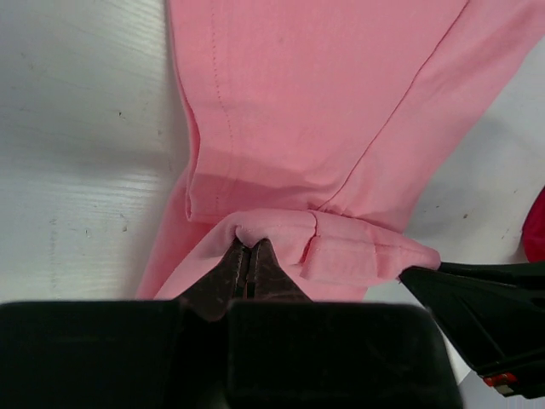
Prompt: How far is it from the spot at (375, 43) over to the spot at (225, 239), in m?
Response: 0.129 m

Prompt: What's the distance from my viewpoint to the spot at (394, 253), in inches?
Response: 8.8 in

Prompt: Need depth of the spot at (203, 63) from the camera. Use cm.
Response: 14.4 cm

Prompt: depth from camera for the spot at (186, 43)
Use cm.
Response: 13.8 cm

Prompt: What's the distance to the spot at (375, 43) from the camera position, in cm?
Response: 17.6 cm

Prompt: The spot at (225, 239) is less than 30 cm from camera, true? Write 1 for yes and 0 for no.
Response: 1

